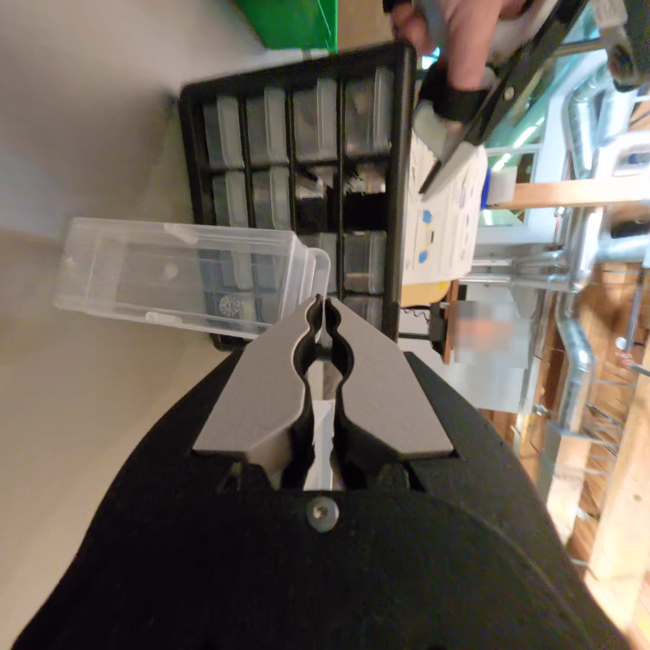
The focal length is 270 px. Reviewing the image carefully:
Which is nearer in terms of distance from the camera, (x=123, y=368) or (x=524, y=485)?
(x=524, y=485)

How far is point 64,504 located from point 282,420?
0.755 feet

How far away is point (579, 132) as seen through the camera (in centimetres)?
281.7

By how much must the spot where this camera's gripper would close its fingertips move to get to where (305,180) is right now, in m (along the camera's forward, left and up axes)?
(0.117, 0.020, 0.128)

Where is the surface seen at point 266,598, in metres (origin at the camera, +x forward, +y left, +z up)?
(0.040, 0.009, -0.040)

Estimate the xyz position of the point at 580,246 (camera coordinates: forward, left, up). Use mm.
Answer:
(2565, -2403, 734)

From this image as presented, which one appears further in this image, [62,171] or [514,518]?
[62,171]

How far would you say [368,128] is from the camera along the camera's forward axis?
0.747 ft

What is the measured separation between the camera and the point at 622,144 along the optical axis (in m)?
2.291

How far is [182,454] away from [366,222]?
0.770 ft

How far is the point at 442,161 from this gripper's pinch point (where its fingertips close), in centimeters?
19.3

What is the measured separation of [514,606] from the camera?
0.130ft

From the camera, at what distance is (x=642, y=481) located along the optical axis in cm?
259.7

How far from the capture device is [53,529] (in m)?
0.184

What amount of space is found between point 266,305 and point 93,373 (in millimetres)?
158

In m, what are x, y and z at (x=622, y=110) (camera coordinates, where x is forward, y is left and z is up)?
(2.476, -2.697, 1.950)

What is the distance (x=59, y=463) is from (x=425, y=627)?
249mm

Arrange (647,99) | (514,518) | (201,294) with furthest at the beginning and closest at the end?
(647,99), (201,294), (514,518)

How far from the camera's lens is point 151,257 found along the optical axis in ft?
0.521

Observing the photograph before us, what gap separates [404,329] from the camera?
453.0 centimetres

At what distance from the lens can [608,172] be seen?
235.4cm

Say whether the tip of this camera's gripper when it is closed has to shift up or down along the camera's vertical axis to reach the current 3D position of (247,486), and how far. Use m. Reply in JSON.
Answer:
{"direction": "down", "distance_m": 0.048}

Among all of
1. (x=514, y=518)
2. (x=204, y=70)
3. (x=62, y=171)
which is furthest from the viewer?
(x=204, y=70)

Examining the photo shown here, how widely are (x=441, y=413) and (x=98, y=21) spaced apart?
32.5 centimetres

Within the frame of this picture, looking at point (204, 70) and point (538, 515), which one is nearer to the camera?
point (538, 515)

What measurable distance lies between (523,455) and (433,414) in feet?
19.716

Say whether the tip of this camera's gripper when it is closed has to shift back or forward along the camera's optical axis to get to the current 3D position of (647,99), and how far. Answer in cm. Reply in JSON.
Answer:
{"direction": "forward", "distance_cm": 238.3}
